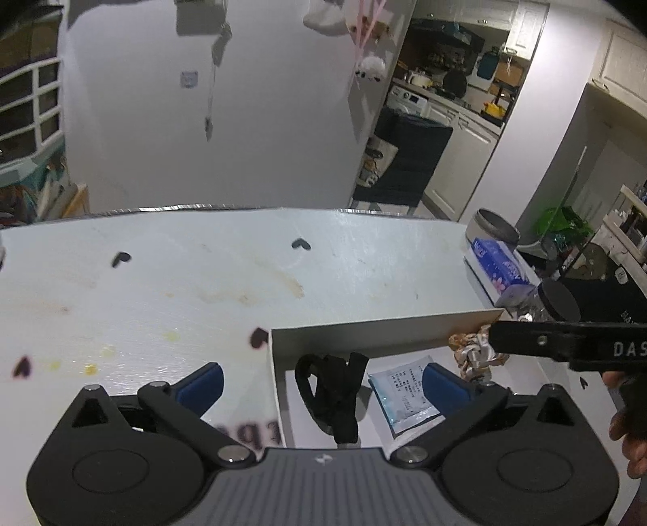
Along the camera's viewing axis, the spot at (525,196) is 55.2 in out.
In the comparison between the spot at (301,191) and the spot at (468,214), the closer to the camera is the spot at (301,191).
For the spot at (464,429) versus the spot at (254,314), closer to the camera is the spot at (464,429).
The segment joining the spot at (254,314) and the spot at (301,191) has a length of 36.0 in.
